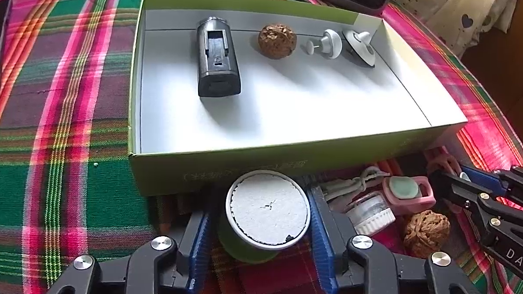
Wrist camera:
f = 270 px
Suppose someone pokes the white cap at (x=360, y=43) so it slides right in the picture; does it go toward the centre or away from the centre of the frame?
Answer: away from the centre
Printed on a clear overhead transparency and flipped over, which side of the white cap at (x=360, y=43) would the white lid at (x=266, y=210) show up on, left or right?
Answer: right
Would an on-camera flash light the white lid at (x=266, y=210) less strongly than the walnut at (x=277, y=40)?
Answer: no
